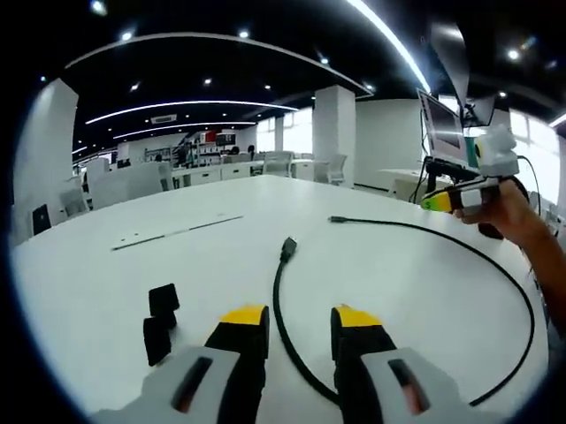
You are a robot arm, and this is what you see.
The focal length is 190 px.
camera to the point at (x=176, y=128) distance pls
A rough figure will do. Don't use digits.

two hundred six inches

Seen from the camera, which is farther off, the point at (x=399, y=132) or the point at (x=263, y=250)?

the point at (x=399, y=132)

How far is the point at (x=176, y=128) from the point at (x=396, y=114)? A rough figure will do. Don't use digits.

two hundred eighty-one inches

Compute the depth of the point at (x=392, y=251) in camera coordinates. A rough figure will do. Don't use digits.

ten inches

